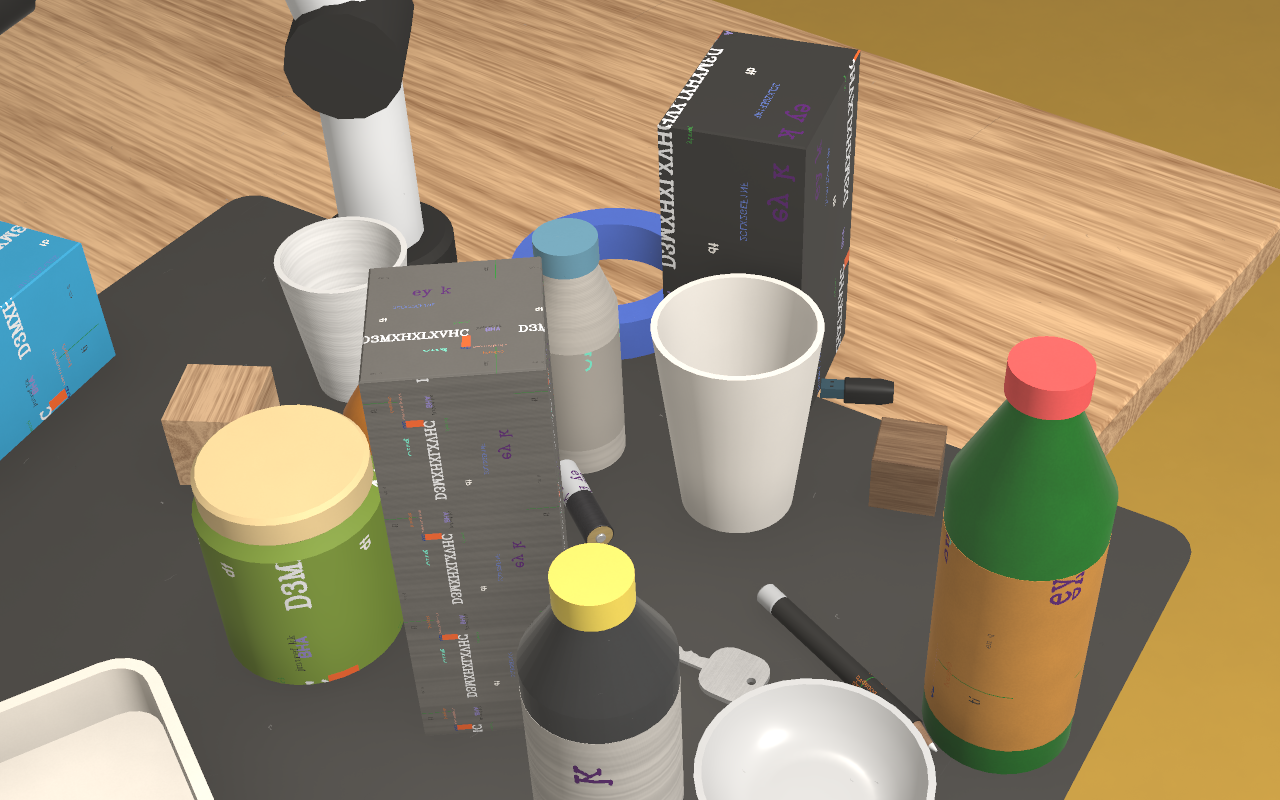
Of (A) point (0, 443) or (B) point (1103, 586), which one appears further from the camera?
(A) point (0, 443)

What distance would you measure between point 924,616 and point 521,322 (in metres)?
0.25

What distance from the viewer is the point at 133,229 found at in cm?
99.7

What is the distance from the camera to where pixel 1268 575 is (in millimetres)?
1600

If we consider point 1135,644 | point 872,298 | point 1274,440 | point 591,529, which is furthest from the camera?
point 1274,440

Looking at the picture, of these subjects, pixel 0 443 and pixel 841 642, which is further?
pixel 0 443

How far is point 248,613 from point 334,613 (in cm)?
3.5

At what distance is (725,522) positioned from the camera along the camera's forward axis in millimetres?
778

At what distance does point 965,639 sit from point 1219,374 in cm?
130.6

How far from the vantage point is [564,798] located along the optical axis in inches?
24.26

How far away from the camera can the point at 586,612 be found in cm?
56.7

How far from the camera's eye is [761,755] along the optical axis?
26.68 inches

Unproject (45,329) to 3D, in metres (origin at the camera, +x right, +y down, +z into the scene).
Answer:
(-0.302, -0.036, 0.846)

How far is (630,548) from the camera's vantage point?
77.8cm

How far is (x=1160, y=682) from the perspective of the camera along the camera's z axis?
150.6 centimetres

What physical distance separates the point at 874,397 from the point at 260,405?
305 mm

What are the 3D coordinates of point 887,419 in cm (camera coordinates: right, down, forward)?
(11.8, 0.9, 79.3)
